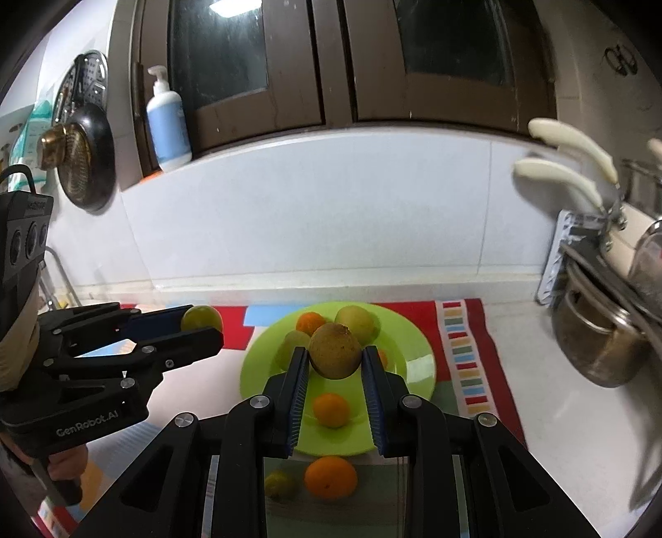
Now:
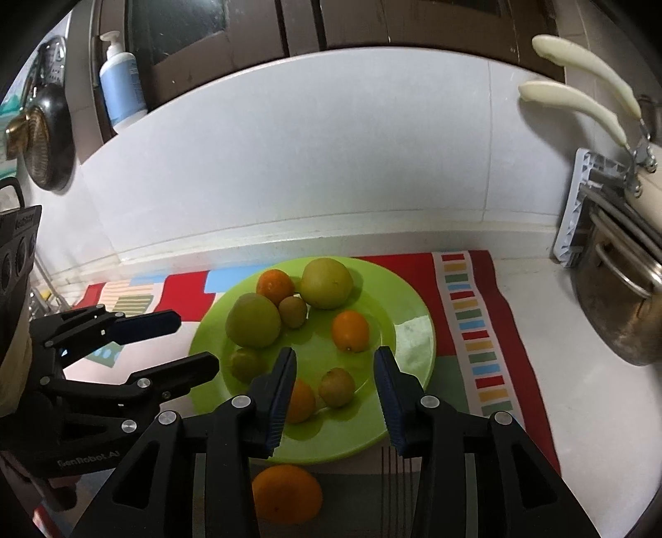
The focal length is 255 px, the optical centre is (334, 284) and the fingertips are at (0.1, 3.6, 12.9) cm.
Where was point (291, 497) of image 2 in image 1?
[336, 479]
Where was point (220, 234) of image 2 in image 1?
[259, 276]
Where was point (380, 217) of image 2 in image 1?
[394, 271]
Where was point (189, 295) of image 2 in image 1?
[229, 326]
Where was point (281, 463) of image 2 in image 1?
[324, 457]
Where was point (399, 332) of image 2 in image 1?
[409, 364]
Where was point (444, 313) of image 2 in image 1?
[443, 349]
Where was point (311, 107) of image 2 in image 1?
[346, 179]
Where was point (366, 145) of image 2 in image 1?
[388, 214]
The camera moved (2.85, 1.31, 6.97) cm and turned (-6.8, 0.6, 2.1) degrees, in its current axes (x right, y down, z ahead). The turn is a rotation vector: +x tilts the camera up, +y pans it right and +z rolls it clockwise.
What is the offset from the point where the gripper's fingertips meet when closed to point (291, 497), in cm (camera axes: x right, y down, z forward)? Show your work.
In image 1: (336, 479)
Lens distortion: too large to triangulate
Estimated depth ≈ 10.0 cm
Right of the camera ≈ -2.4 cm
Down from the camera ≈ 11.5 cm
From the fingertips = (right, down, depth) - fingertips = (-2.4, 11.5, 10.0) - (0.1, 3.6, 12.9) = (-2.5, 7.9, -2.9) cm
Between the fingers? no
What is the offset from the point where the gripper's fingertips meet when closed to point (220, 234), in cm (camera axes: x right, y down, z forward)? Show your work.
In image 1: (259, 276)
Lens distortion: too large to triangulate
Estimated depth ≈ 31.0 cm
Right of the camera ≈ -15.2 cm
Down from the camera ≈ -6.7 cm
From the fingertips = (right, down, depth) - fingertips = (-15.2, -6.7, 31.0) - (0.1, 3.6, 12.9) = (-15.3, -10.3, 18.1) cm
Between the fingers? no
